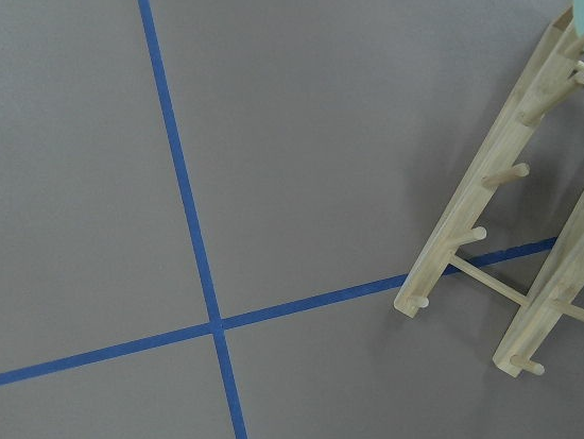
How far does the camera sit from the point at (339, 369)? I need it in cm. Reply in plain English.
Close to 44 cm.
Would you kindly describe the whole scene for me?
The photo looks down on a plain grey surface with two strips of blue tape crossing each other. A pale wooden frame with round pegs stands on the right, partly out of view. A bit of something pale green shows at the top right corner.
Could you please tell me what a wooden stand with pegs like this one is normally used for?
Holding or drying items such as cups.
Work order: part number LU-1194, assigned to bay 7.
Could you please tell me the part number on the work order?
LU-1194
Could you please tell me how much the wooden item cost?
I'm afraid the photo can't tell me its price.
